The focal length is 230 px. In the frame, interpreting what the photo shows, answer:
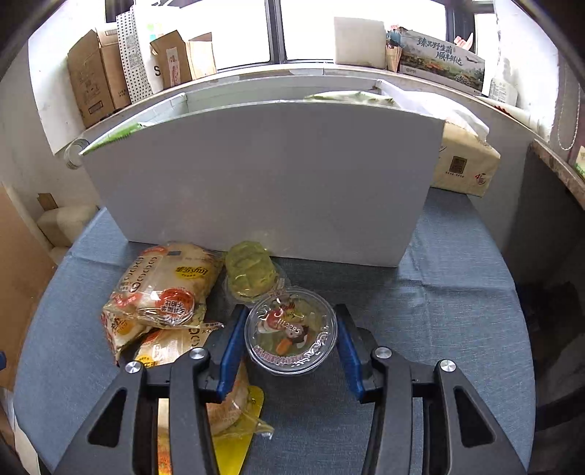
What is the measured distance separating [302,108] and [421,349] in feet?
0.523

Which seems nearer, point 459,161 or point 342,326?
point 342,326

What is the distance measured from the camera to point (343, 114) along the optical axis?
0.090 meters

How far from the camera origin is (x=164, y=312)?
0.119 meters

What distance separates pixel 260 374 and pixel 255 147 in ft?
0.434

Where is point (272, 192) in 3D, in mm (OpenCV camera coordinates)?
(-9, -37, 134)

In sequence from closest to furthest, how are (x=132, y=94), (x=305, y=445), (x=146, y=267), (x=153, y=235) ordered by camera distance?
(x=305, y=445), (x=146, y=267), (x=153, y=235), (x=132, y=94)

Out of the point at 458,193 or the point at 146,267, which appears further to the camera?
the point at 458,193

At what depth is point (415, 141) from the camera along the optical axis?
91mm

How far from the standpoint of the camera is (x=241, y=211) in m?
0.151

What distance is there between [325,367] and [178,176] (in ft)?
0.515

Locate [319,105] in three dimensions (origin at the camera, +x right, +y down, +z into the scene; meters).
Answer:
(0.015, -0.069, 0.089)

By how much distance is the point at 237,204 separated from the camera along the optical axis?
0.146 metres

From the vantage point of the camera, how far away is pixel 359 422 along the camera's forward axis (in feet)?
0.320

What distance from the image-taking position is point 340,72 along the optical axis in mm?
261

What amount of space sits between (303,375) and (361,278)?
83mm

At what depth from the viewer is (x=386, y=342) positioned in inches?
5.08

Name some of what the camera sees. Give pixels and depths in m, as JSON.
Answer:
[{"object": "jelly cup", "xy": [291, 331], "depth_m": 0.105}]
